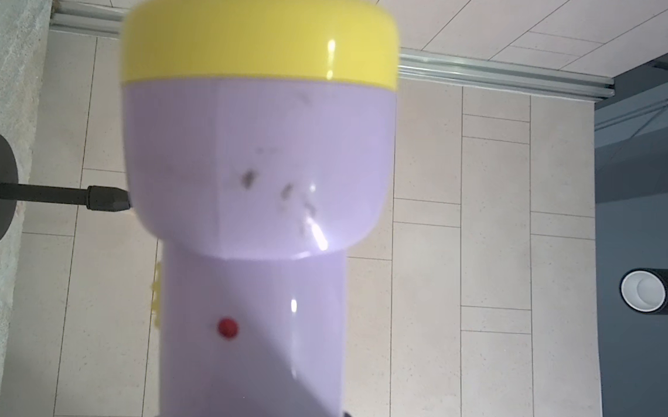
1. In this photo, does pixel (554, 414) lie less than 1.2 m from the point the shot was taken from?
Yes.
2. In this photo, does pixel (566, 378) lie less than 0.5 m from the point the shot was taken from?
No.
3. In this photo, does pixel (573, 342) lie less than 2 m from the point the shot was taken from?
Yes.
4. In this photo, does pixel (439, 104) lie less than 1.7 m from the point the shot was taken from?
Yes.
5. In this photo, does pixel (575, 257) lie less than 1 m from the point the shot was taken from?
Yes.
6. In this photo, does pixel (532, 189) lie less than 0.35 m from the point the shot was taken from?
No.
